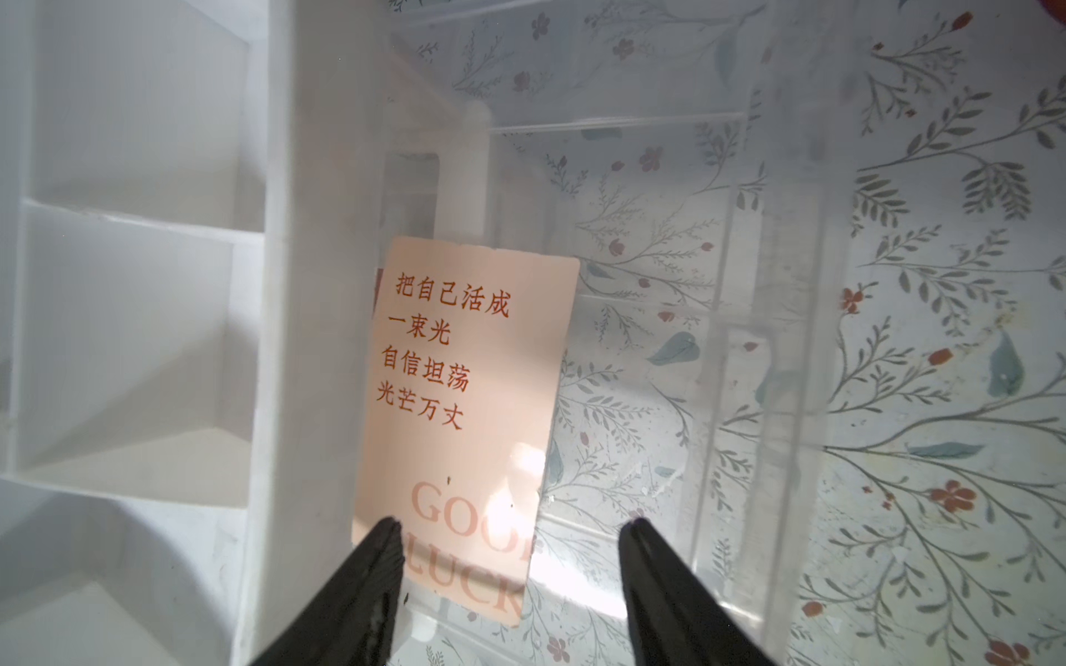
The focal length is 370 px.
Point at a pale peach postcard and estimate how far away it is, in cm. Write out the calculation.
Position in the image: (462, 403)
Opposite edges: (426, 587), (484, 247)
Span in the image = √((484 - 426)² + (587 - 247)²) = 345 px
Actual span ≈ 13.9 cm
Depth = focal length · actual span / span in the image = 370 · 13.9 / 345 = 14.9 cm
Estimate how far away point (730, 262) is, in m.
0.241
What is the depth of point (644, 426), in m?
0.263
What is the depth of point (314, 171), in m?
0.090
